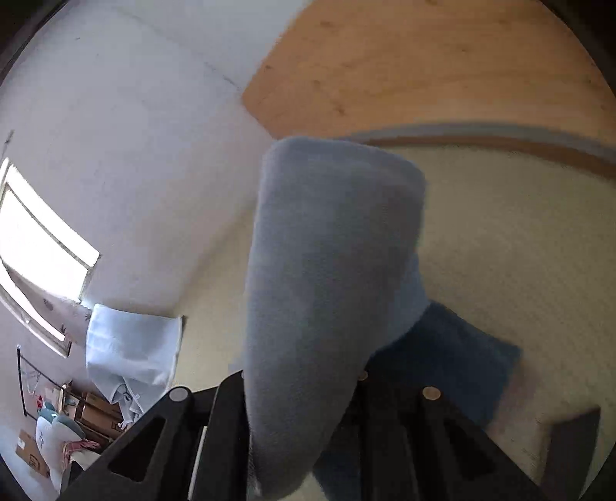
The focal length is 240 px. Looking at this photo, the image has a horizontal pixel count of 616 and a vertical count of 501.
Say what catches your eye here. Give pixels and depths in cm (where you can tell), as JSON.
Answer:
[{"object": "folded white shirt", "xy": [131, 347], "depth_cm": 86.9}, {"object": "dark blue cloth", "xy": [454, 366]}, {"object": "garment", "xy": [327, 289]}]

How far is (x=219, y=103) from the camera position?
0.998 meters

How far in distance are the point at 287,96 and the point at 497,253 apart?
2.753 feet

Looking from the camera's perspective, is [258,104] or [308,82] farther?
[258,104]

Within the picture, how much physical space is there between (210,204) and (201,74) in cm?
76.6

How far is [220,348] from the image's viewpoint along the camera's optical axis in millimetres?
625

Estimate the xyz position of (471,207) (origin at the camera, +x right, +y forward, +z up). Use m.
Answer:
(0.289, 0.324, 0.098)

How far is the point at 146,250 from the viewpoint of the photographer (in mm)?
1102

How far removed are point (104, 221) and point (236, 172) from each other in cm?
80.3

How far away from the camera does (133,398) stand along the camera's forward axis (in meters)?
0.823

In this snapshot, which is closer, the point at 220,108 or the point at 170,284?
the point at 220,108

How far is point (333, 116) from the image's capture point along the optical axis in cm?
66.2

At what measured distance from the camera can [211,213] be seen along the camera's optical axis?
118.2 centimetres

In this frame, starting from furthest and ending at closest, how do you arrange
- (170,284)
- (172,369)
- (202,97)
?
(170,284)
(202,97)
(172,369)

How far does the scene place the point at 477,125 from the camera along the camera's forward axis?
1.052 feet

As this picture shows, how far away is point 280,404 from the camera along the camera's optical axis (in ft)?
0.208

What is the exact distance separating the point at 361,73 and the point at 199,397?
2.084 feet

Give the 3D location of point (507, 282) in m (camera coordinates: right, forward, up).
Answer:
(0.267, 0.225, -0.022)
